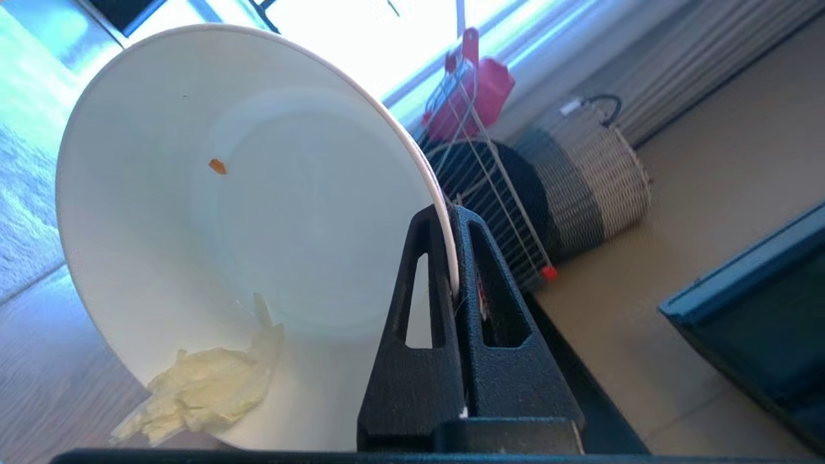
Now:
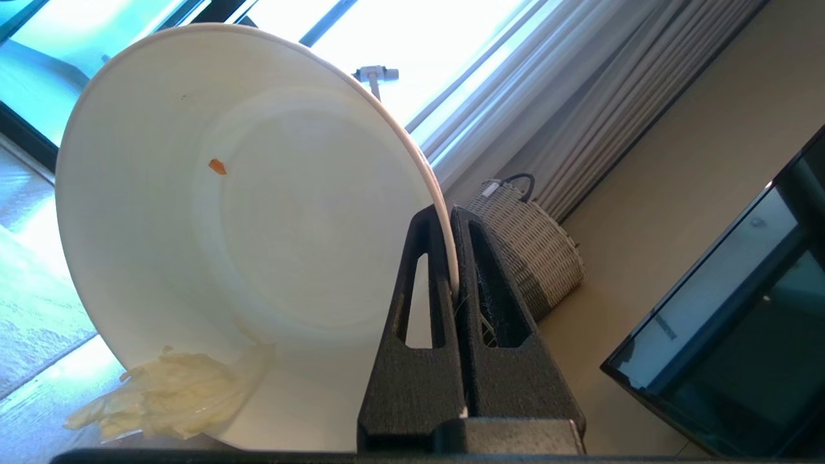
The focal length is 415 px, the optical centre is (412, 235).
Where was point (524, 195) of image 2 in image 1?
[607, 119]
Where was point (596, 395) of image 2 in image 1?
[639, 330]
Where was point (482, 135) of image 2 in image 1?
[567, 44]
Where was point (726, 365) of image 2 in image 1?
[801, 328]
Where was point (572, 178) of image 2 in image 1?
[654, 107]
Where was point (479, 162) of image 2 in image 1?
[556, 75]
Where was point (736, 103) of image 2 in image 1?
out of view
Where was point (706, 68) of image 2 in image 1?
out of view
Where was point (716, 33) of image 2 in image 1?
out of view
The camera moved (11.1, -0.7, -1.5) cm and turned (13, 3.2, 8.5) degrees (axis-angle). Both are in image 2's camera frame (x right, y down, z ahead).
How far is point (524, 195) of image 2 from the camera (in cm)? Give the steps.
Match in image 1: (607, 119)
Lens distortion: small
With the camera's turn undone = (607, 119) rotated by (-13, -3.2, -8.5) degrees = (561, 193)
Disparity in x = 561 − 524 = 37 px
Pixels from centre = 561 − 412 = 149 px
Depth = (focal length × move right − pixels from centre × move ahead) ÷ disparity = (415 × 11.1 − 149 × (-1.5)) ÷ 37 = (4606.5 − (-223.5)) ÷ 37 = 4830 ÷ 37 = 130.5 cm
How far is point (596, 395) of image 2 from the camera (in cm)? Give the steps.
Match in image 1: (639, 330)
Lens distortion: small
With the camera's turn undone = (639, 330) rotated by (-13, -3.2, -8.5) degrees = (644, 396)
Disparity in x = 644 − 596 = 48 px
Pixels from centre = 644 − 412 = 232 px
Depth = (focal length × move right − pixels from centre × move ahead) ÷ disparity = (415 × 11.1 − 232 × (-1.5)) ÷ 48 = (4606.5 − (-348)) ÷ 48 = 4954.5 ÷ 48 = 103.2 cm
